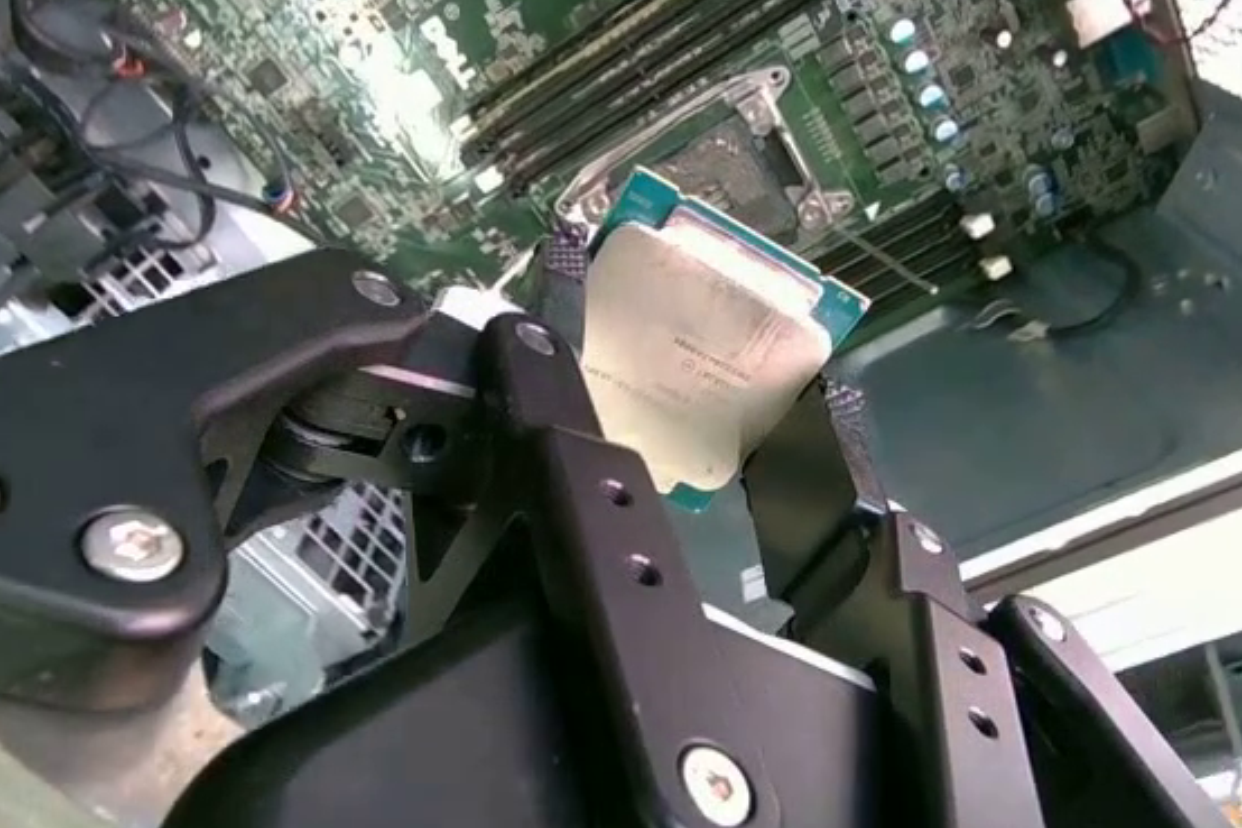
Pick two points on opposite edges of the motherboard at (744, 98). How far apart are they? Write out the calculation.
Actual size ≈ 34.6 cm
Edge pixels: (229, 98), (1171, 98)
Size in pixels = 1171 − 229 = 942 px
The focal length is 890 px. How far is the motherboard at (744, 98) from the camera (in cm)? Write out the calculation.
Distance = focal length × actual size ÷ size in pixels = 890 × 34.6 ÷ 942 = 32.7 cm
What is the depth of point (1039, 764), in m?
0.102
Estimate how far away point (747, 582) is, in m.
0.320
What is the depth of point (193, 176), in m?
0.346
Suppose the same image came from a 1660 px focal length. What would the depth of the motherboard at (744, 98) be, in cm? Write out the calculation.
Distance = focal length × actual size ÷ size in pixels = 1660 × 34.6 ÷ 942 = 61.0 cm
